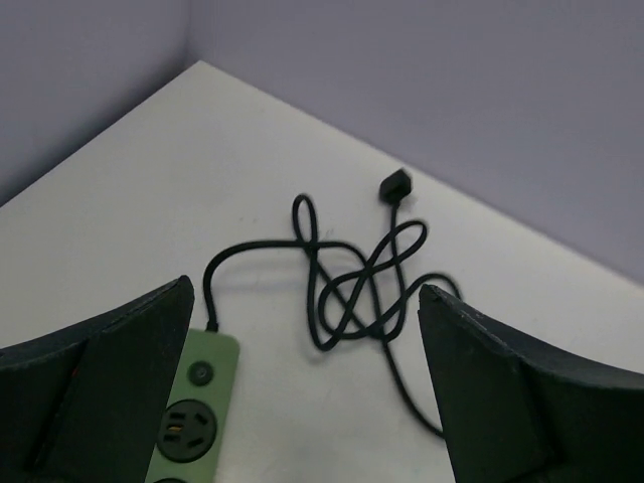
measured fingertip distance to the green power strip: 15.2 centimeters
